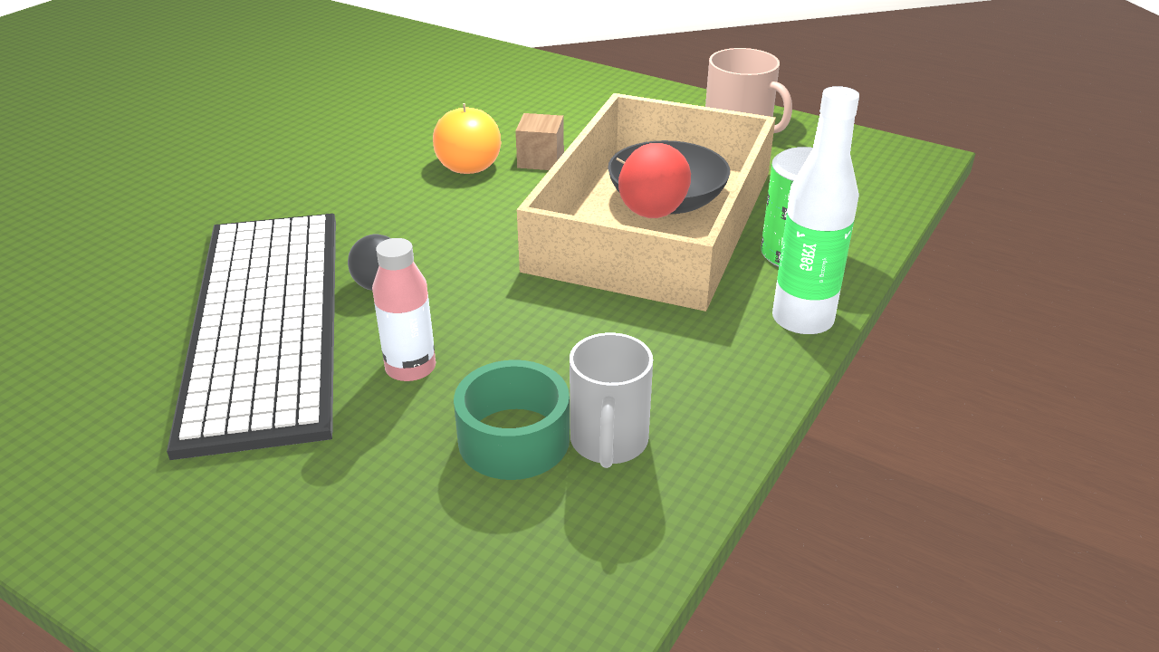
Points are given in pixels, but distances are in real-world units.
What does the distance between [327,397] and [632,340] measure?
269 mm

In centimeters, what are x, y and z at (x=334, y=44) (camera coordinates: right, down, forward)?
(-38.3, -44.0, 152.6)

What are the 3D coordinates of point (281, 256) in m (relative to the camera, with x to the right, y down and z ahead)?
(-0.309, -0.072, 1.010)

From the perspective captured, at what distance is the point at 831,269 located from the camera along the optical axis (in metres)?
0.889

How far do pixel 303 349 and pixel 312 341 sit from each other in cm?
1.2

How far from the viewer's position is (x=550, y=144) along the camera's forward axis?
46.22 inches

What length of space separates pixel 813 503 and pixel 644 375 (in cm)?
132.2

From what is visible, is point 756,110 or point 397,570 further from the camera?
point 756,110

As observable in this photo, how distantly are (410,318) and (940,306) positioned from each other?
1981mm

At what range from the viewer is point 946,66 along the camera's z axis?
12.335 ft

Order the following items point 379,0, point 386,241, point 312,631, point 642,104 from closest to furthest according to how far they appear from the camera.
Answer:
point 312,631 → point 386,241 → point 642,104 → point 379,0

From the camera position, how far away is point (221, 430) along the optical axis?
31.56 inches

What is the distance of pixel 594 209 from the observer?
111.4cm

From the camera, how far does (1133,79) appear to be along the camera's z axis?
3.660m

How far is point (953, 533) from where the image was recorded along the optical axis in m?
1.902

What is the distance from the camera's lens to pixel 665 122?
46.65 inches

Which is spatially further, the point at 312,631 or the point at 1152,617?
the point at 1152,617
